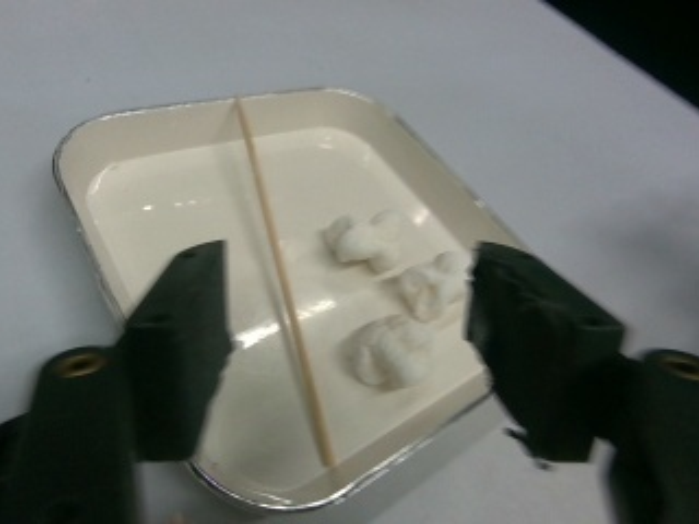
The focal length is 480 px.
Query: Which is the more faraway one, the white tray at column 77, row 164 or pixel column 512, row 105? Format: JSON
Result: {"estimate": "pixel column 512, row 105"}
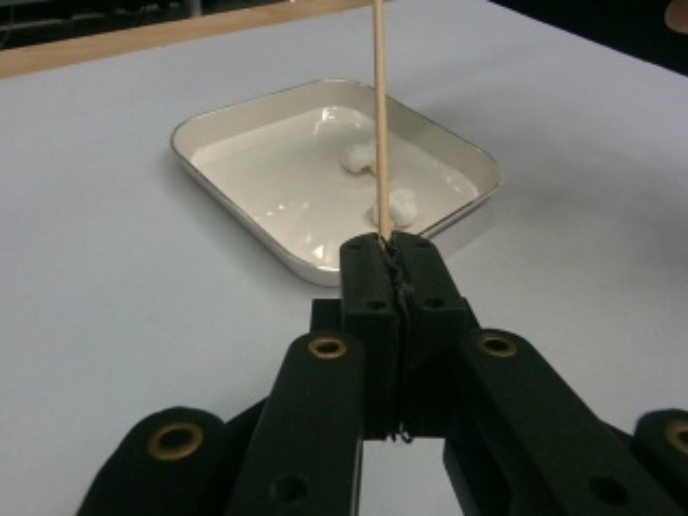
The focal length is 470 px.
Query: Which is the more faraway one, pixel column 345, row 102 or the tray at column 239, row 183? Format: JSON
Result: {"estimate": "pixel column 345, row 102"}
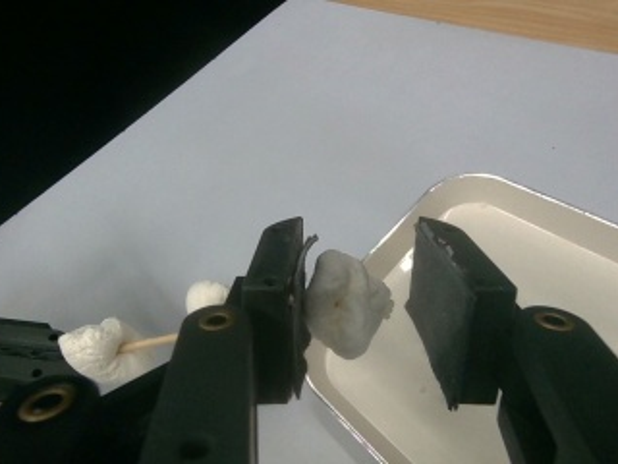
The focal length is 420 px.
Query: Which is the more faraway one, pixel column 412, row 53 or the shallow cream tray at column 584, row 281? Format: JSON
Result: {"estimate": "pixel column 412, row 53"}
